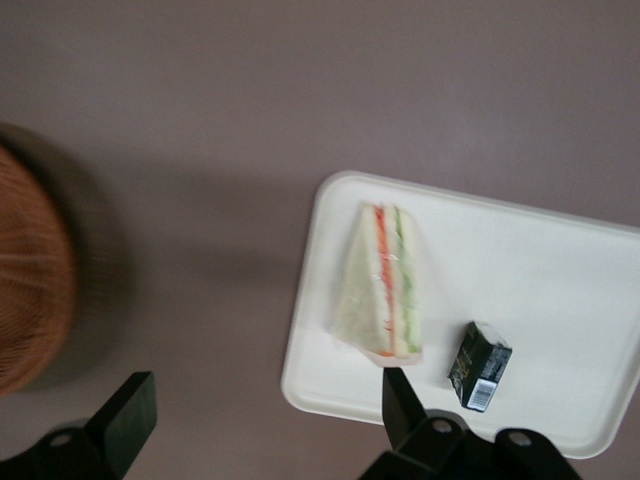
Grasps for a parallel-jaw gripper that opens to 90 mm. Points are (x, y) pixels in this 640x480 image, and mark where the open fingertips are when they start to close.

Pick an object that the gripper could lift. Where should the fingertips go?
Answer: [[353, 349], [422, 354]]

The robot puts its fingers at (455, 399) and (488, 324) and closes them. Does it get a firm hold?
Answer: Yes

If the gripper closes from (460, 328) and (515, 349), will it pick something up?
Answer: Yes

